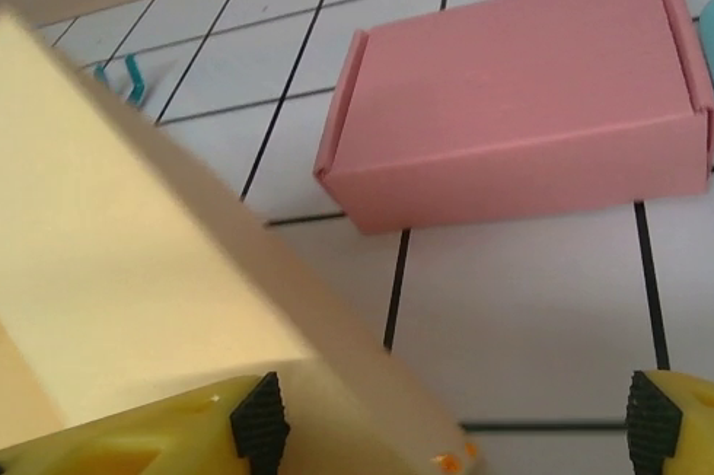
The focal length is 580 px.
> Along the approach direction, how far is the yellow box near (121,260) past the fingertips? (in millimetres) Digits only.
30
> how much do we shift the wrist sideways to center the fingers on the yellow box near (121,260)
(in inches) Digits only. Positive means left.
2.6
